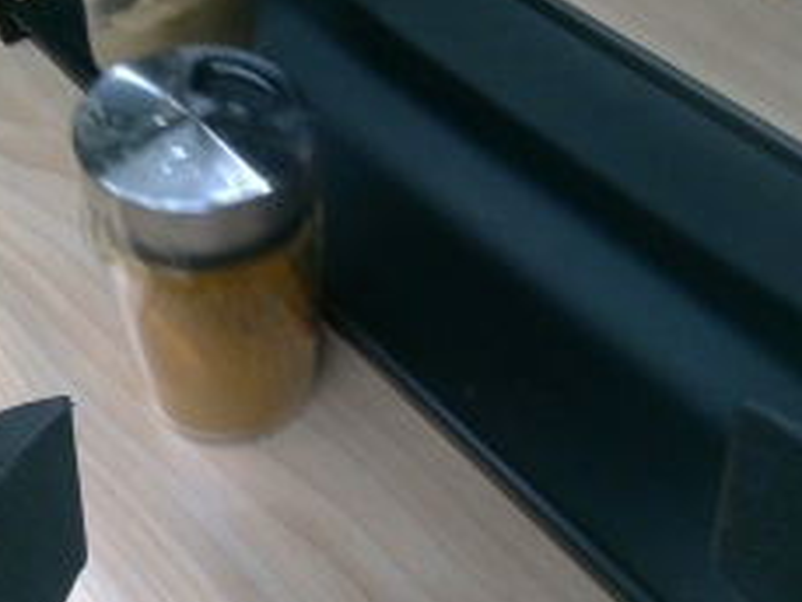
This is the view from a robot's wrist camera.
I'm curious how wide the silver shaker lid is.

About 5 centimetres, judging by the image.

